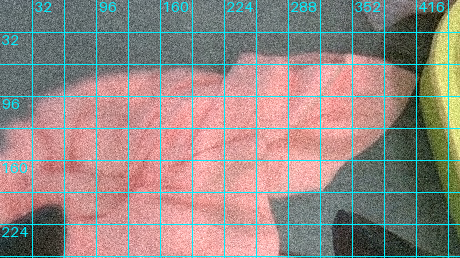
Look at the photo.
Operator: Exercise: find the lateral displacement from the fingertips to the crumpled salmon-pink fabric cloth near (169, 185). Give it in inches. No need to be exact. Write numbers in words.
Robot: one inch left
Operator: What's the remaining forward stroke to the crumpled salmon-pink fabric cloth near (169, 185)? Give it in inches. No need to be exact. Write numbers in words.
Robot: five inches
